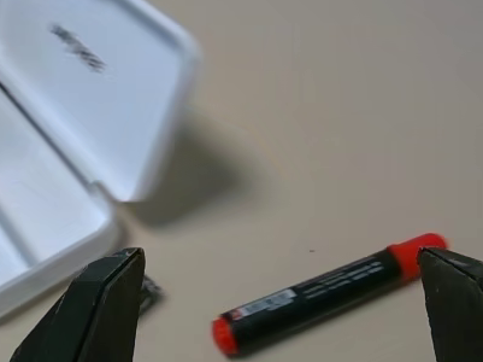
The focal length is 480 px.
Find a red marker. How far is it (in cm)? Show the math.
Pixel: (318, 291)
Edge pixels: (322, 274), (339, 313)
Size in the image = √((339 - 322)² + (313 - 274)²) = 43 px
Real size ≈ 1.9 cm
Depth = focal length × real size / size in the image = 480 × 1.9 / 43 = 21.2 cm
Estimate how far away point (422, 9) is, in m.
0.390
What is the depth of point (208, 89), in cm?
31.2
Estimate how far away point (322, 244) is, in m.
0.241
